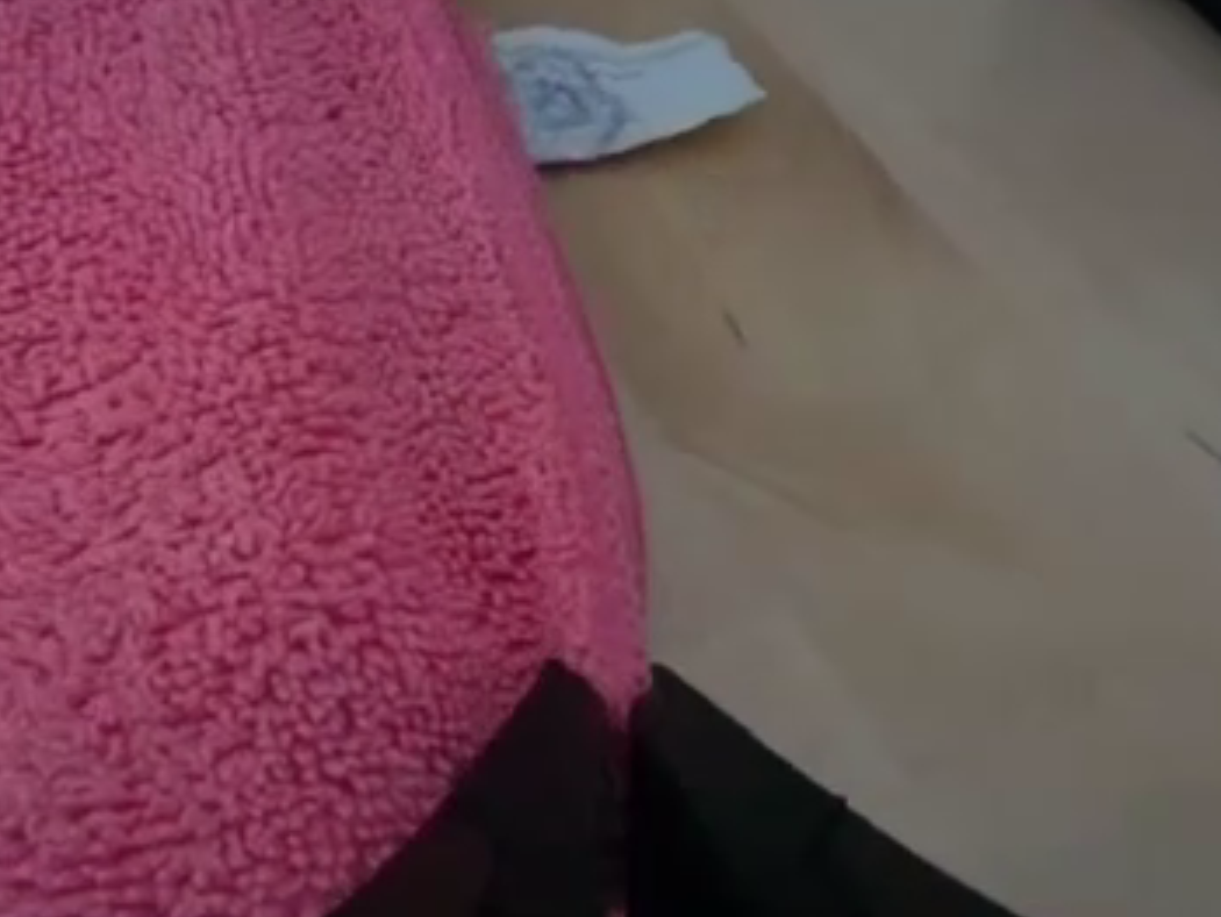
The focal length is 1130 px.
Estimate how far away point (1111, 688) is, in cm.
11.1
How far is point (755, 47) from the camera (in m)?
0.145
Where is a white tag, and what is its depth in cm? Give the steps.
Position in the image: (608, 99)
Edge pixels: (514, 95), (762, 95)
Apparent span = 762 − 514 = 248 px
Physical span ≈ 3.1 cm
Distance from the camera = focal length × physical span ÷ apparent span = 1130 × 3.1 ÷ 248 = 14.1 cm
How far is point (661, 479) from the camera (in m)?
0.119
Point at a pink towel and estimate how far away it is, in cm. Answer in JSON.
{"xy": [19, 507], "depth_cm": 11.6}
